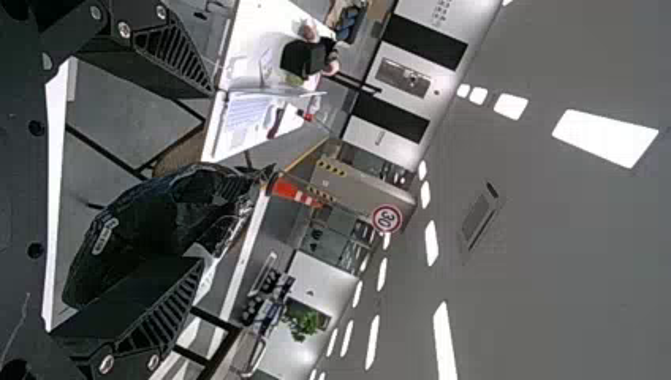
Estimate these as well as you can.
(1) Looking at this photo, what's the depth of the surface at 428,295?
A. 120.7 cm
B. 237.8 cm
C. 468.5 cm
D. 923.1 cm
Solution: C
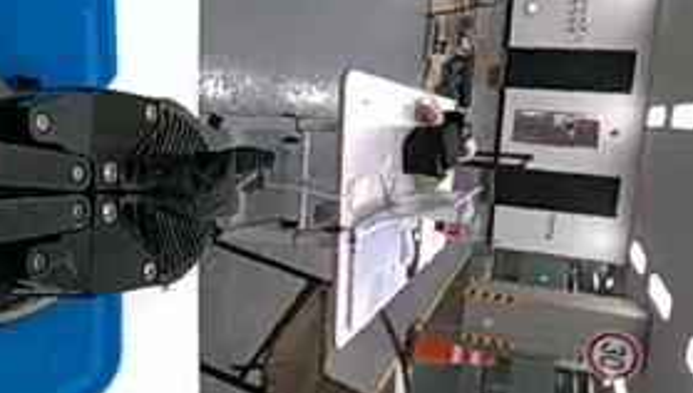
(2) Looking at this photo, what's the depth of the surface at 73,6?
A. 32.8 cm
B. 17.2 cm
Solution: A
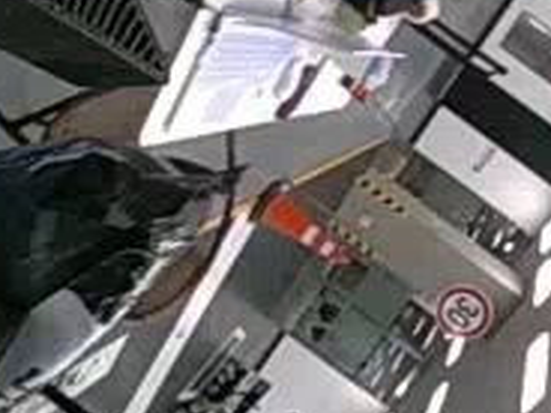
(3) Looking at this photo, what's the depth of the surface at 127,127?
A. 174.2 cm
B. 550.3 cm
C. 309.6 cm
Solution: A
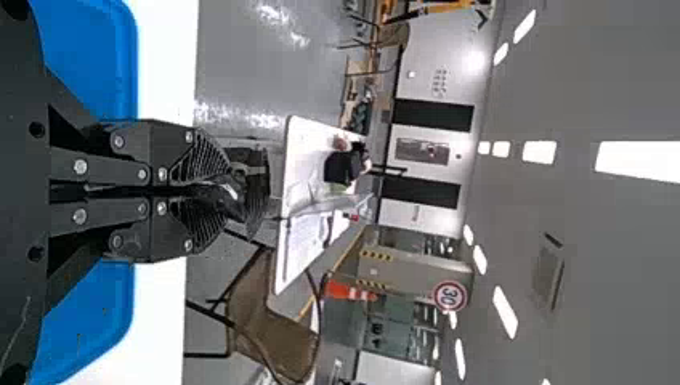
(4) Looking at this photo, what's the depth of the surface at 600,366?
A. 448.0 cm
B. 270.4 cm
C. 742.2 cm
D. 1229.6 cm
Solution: B
